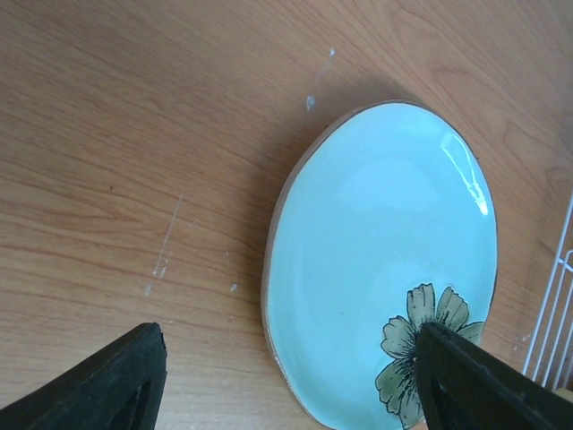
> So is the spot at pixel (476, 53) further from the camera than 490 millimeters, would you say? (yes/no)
No
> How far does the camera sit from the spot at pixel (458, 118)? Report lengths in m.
About 0.268 meters
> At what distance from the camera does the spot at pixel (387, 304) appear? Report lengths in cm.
About 22.2 centimeters
